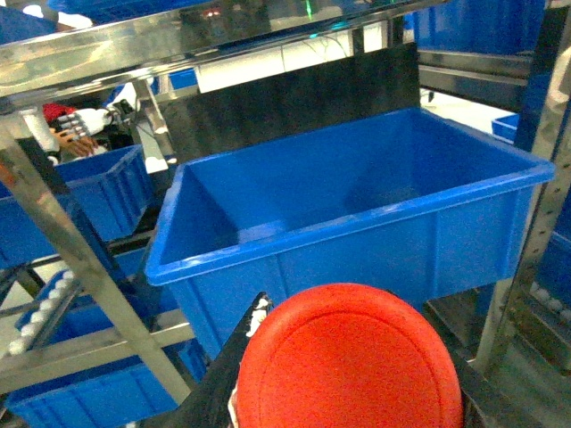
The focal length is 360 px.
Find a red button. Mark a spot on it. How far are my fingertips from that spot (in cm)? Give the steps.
Where the fingertips would meet: at (324, 303), depth ≈ 10.0 cm
Red button: at (347, 360), depth ≈ 6.4 cm
Ahead = object depth - fingertip depth = 6.4 - 10.0 = -3.6 cm
Right of the fingertips ≈ 0.1 cm
Down from the fingertips ≈ 0.2 cm
Distance = √(ahead² + right² + down²) = √((-3.6)² + 0.1² + 0.2²) = 3.6 cm
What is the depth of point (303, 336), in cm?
6.5
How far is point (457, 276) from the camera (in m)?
0.455
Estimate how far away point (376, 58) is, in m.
0.649
